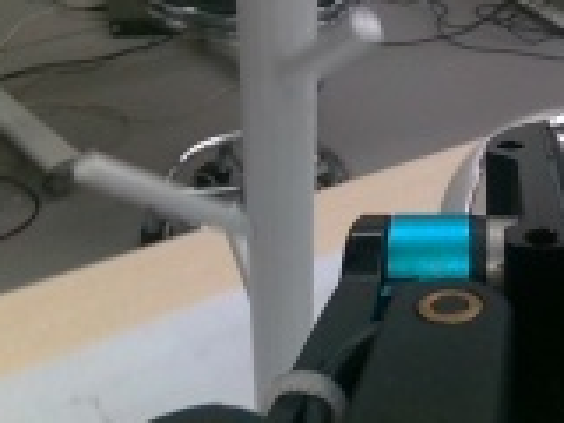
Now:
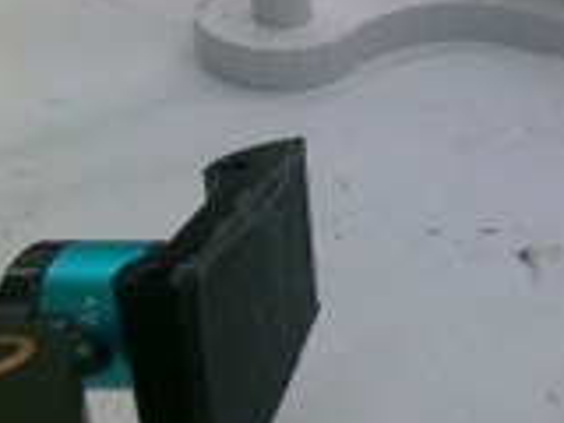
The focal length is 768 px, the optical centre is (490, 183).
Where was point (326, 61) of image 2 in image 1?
out of view
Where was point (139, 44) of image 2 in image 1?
out of view
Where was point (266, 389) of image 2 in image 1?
on the gripper
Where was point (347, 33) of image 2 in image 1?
out of view
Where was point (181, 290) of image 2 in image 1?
on the gripper
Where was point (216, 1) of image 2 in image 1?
out of view
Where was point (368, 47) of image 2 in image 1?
out of view
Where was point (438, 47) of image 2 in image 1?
out of view
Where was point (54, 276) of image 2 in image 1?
on the gripper
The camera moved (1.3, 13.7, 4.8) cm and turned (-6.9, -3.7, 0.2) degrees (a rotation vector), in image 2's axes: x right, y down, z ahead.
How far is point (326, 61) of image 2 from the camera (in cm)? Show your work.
In image 1: out of view, so can't triangulate
Depth by eye ≈ 25.8 cm
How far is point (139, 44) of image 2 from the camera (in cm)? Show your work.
In image 1: out of view, so can't triangulate
Depth by eye ≈ 26.8 cm
